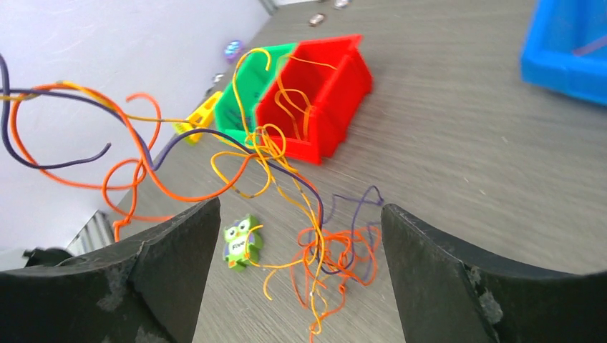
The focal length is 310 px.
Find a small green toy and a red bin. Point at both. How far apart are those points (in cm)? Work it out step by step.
Small green toy: pixel (241, 250), depth ≈ 40.9 cm
Red bin: pixel (336, 88), depth ≈ 40.0 cm
Offset in the image plane ≈ 24.5 cm
Depth offset = 40.9 - 40.0 = 0.9 cm
Straight-line distance = sqrt(offset in the image plane^2 + depth offset^2) = sqrt(24.5^2 + 0.9^2) = 24.5 cm
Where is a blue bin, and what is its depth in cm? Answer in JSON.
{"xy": [563, 58], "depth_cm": 26.7}
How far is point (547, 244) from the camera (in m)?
0.252
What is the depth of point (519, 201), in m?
0.279
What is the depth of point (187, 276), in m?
0.109
